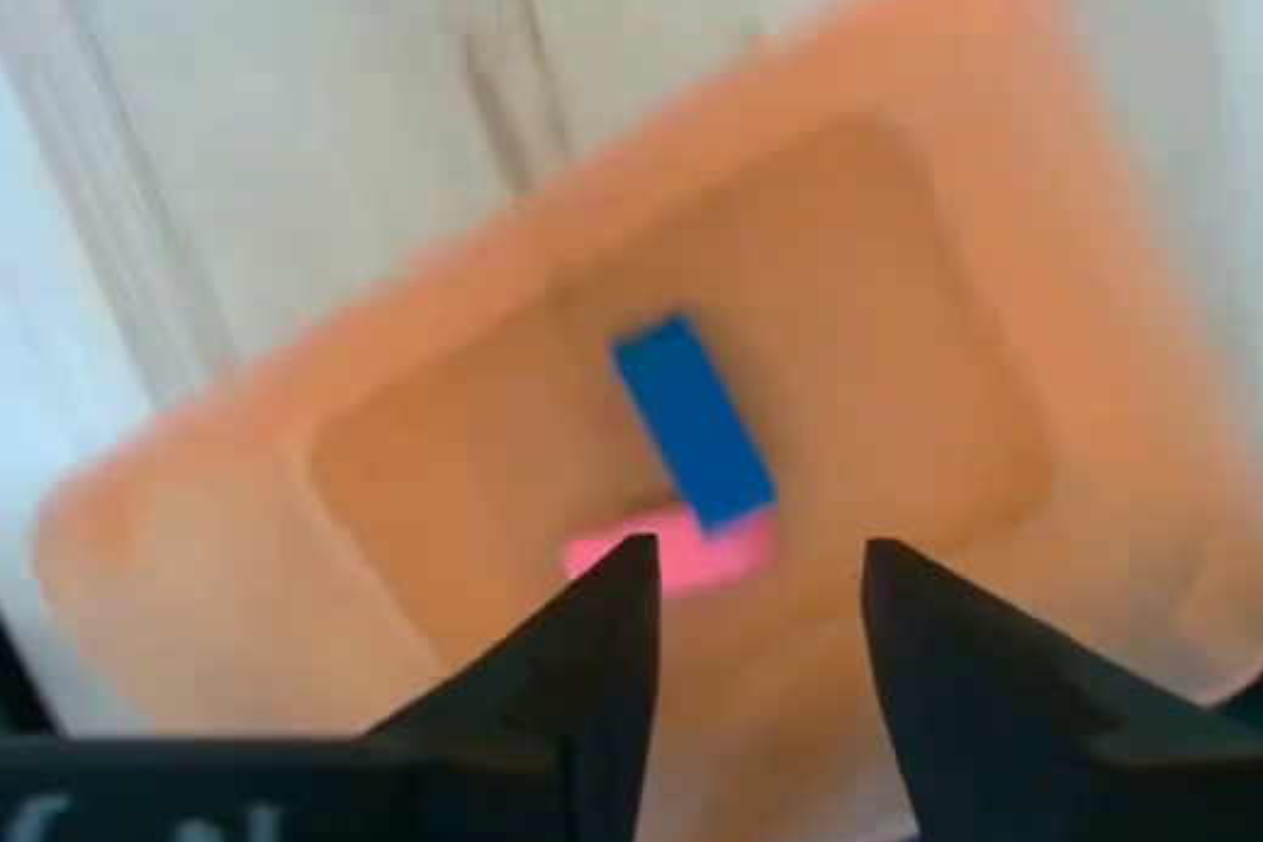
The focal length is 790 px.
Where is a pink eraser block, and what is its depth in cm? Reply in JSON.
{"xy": [704, 558], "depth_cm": 19.7}
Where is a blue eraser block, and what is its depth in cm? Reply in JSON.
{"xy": [697, 431], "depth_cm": 18.1}
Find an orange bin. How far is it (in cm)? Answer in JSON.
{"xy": [865, 205], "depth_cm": 17.2}
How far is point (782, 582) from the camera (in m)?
0.20
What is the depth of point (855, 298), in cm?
17.8
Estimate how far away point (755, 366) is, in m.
0.18
